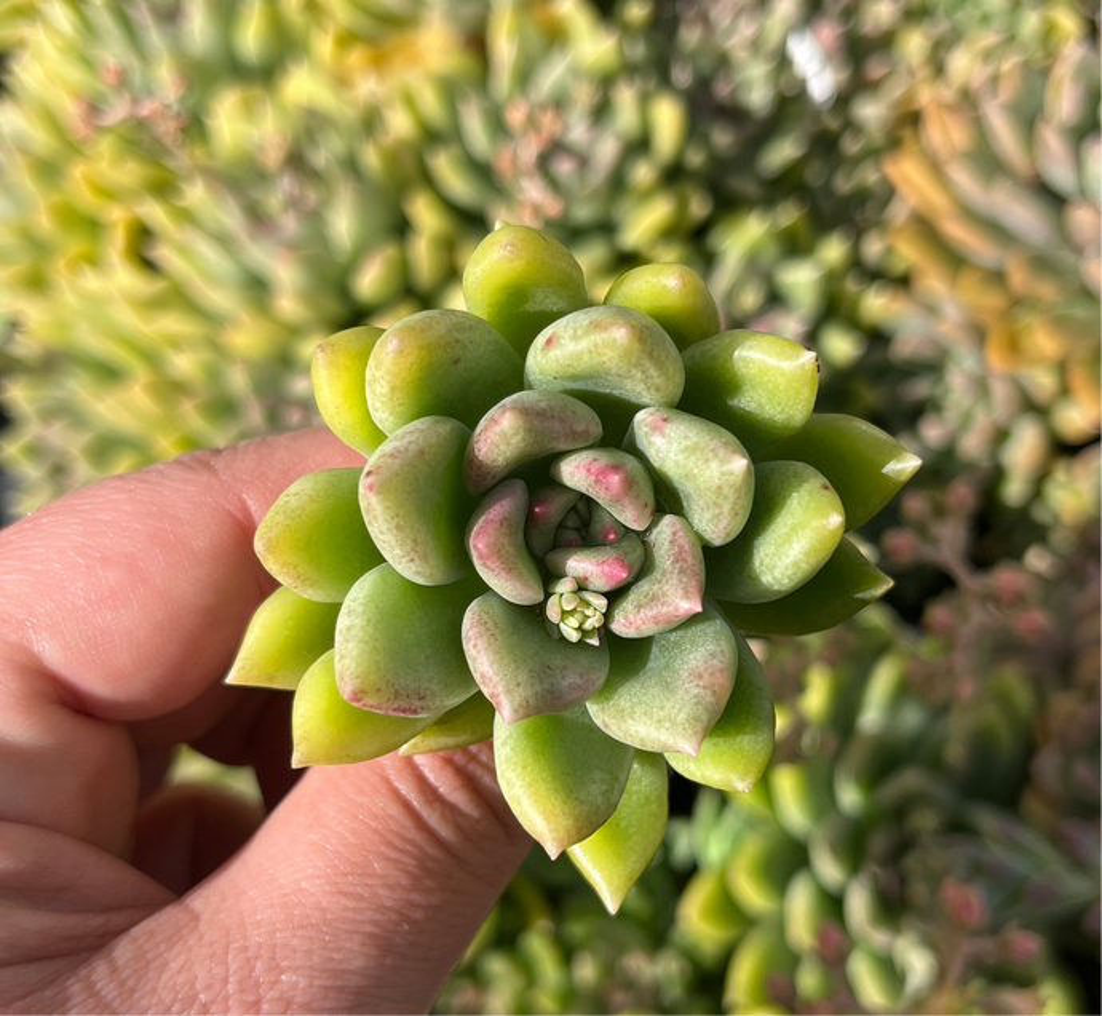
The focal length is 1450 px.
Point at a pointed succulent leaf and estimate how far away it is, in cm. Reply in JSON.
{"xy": [420, 500], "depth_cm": 11.9}
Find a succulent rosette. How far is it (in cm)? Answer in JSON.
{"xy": [564, 543], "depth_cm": 12.8}
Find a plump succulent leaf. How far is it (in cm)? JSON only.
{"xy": [816, 598], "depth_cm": 13.4}
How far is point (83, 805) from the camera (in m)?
0.16
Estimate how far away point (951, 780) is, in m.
0.20
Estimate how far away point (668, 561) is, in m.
0.12
